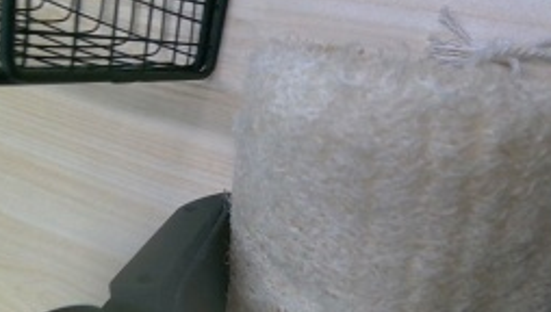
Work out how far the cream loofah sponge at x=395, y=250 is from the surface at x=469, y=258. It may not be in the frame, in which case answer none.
about 0.4 in
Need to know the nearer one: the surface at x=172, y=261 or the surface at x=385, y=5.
the surface at x=172, y=261
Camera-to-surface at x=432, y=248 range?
about 2.5 in
